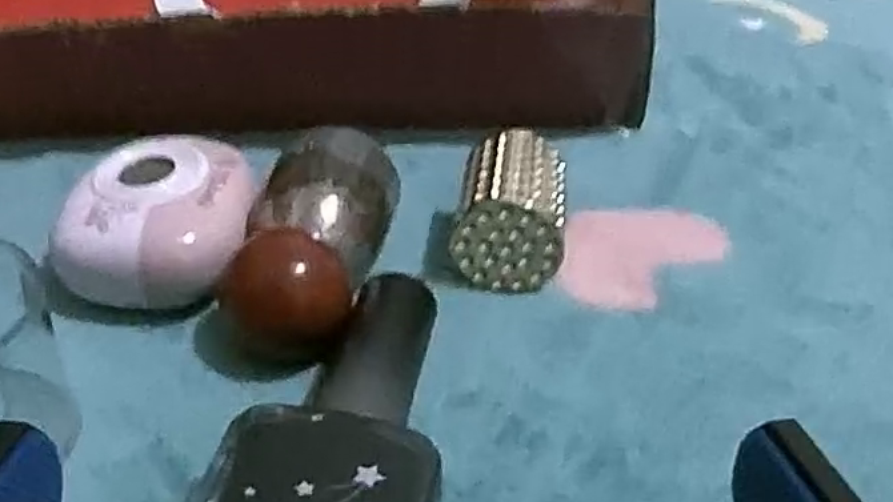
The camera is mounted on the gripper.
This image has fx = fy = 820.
Trimming the image from the top edge downward, which of the red ball or the black square bottle near [320, 490] stays visible longer? the black square bottle
Project the centers of the red ball and the studded cylinder near [507, 211] onto the image's horizontal axis. Which end of the resulting interval, right or left, comes from the studded cylinder near [507, 211]? right
If the photo were cut vertically halfway between the studded cylinder near [507, 211] and the red ball, would the red ball be on the right or left piece? left
If you set aside whichever of the black square bottle near [320, 490] and the studded cylinder near [507, 211] is farther from the camera, is the black square bottle near [320, 490] what remains? yes
